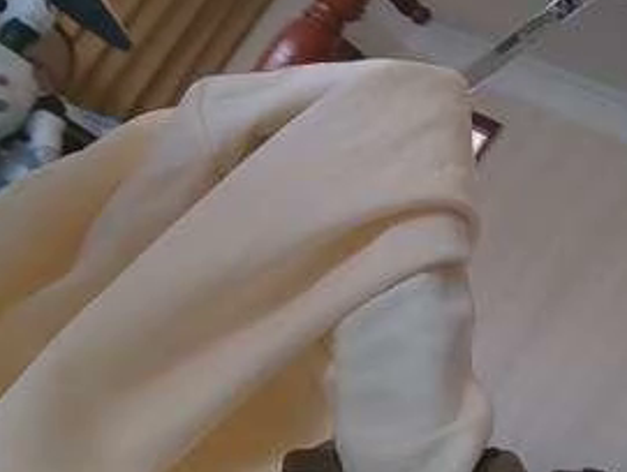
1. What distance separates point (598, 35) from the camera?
412.0 centimetres.
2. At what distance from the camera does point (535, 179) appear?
Looks like 479.9 centimetres.
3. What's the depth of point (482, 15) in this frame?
503.9 centimetres or so.
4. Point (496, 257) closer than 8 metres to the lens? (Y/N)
Y
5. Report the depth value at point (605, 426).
Depth: 390.8 centimetres.
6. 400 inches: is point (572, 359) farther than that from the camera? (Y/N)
N
